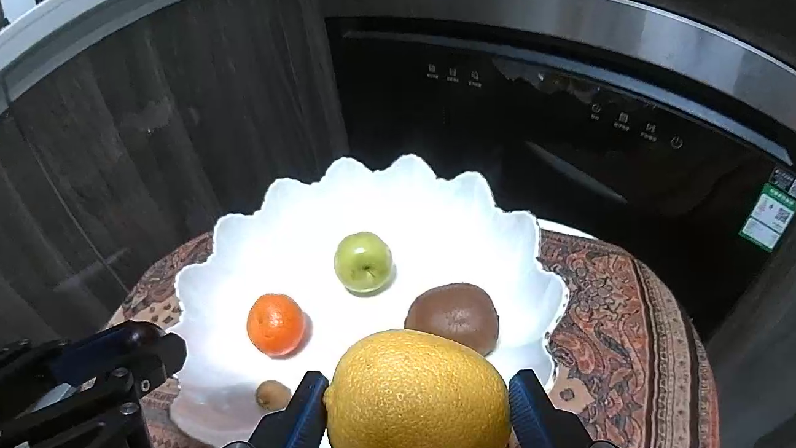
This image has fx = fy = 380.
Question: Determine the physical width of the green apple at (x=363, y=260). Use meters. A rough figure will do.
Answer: 0.05

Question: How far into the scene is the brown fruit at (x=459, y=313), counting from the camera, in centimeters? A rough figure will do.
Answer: 24

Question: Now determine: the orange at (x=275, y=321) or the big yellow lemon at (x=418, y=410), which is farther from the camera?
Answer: orange

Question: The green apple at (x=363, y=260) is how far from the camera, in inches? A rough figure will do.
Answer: 11

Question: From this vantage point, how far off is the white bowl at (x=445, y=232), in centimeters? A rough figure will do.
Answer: 32

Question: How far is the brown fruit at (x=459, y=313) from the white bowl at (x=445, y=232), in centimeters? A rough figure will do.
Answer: 10

